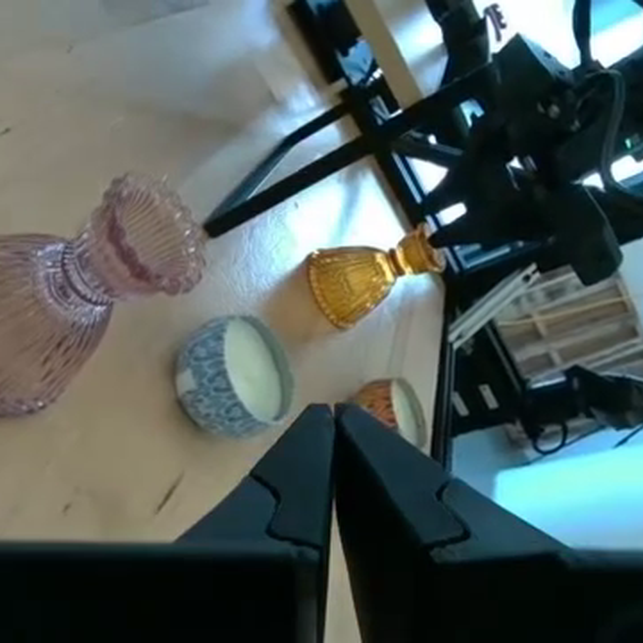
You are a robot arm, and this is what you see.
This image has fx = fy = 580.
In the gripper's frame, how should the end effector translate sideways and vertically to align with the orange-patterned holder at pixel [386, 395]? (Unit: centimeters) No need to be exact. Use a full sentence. To center the orange-patterned holder at pixel [386, 395] on the tool axis, the gripper moves 7 centimeters to the right and 13 centimeters down.
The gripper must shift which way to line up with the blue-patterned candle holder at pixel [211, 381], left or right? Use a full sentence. Horizontally, the blue-patterned candle holder at pixel [211, 381] is offset from the gripper to the left.
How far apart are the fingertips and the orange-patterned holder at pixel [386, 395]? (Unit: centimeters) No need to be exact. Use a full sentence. Measured from the fingertips, the orange-patterned holder at pixel [386, 395] is 32 centimeters away.
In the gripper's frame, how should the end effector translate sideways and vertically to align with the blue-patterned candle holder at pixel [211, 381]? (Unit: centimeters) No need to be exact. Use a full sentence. In the gripper's own frame, pointing the fingers straight at the blue-patterned candle holder at pixel [211, 381] calls for a shift of 4 centimeters to the left and 6 centimeters down.
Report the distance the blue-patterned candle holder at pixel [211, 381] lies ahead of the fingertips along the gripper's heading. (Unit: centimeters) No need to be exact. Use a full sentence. In the pointing direction, the distance still to close between the jaws and the blue-patterned candle holder at pixel [211, 381] is 15 centimeters.
